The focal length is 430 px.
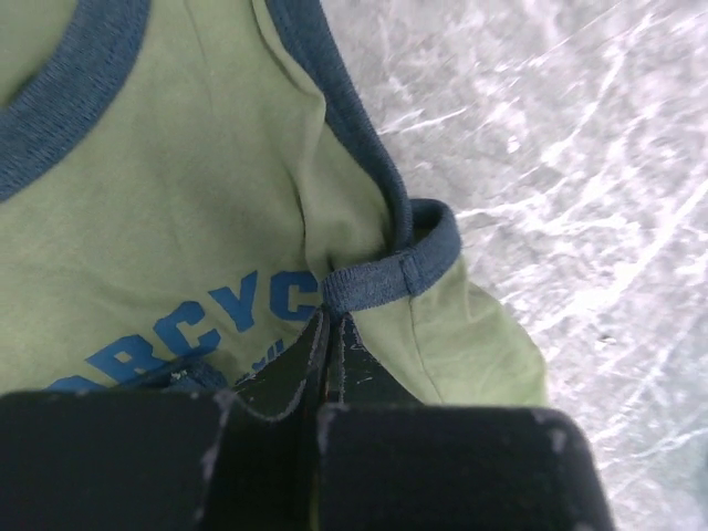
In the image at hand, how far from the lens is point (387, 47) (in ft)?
0.536

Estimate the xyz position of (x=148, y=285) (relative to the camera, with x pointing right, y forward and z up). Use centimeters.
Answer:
(-7.4, 15.7, -0.6)

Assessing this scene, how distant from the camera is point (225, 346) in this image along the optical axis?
17.8 centimetres

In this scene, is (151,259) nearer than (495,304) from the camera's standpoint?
Yes

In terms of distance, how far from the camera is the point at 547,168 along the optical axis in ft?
0.716

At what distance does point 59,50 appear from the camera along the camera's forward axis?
12.0cm

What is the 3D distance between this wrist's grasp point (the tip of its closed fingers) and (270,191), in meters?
0.054

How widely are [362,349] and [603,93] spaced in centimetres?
19.5

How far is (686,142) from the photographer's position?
0.254 meters

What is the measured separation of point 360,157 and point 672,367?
35.0 cm

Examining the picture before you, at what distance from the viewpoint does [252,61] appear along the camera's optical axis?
145 millimetres

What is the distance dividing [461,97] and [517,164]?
4.8 centimetres

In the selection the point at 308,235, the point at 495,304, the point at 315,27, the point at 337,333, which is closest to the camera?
the point at 337,333

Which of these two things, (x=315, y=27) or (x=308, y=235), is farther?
(x=308, y=235)

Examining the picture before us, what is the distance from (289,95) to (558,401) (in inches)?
10.93

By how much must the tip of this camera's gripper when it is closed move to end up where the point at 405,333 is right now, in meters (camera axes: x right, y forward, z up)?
(0.028, 0.031, -0.009)

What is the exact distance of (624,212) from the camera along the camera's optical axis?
0.256 m

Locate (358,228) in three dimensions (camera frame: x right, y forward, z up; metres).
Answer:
(0.003, 0.174, 0.016)

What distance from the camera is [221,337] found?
0.578ft

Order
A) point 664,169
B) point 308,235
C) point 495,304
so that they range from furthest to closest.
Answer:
point 664,169
point 495,304
point 308,235

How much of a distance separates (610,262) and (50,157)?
0.953 ft

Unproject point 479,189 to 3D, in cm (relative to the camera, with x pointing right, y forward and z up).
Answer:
(6.1, 20.7, 3.8)

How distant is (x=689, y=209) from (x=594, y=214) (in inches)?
3.55

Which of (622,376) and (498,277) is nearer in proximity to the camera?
(498,277)

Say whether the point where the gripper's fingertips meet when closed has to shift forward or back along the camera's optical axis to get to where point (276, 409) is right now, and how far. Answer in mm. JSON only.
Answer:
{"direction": "back", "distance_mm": 80}

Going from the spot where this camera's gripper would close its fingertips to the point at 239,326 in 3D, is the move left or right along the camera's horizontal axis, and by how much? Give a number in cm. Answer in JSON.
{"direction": "left", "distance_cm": 4.0}

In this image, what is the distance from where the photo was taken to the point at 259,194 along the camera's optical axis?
0.161 meters
